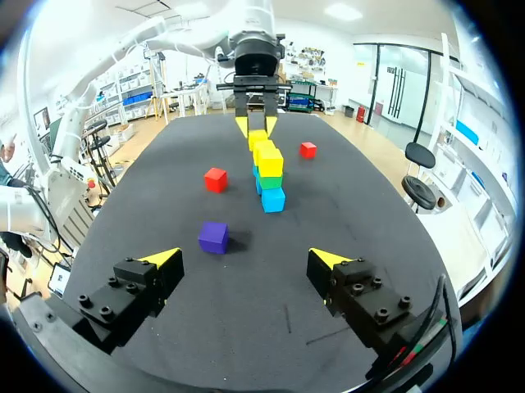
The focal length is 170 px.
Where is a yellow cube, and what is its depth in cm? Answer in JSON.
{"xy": [271, 157], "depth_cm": 22.6}
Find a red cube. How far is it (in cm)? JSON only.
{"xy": [216, 178], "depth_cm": 29.0}
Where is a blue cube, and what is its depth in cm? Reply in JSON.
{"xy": [274, 196], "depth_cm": 25.6}
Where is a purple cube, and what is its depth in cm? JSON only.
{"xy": [214, 232], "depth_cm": 20.3}
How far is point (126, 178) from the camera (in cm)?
33.9
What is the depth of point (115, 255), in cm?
19.0
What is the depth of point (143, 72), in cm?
287.6
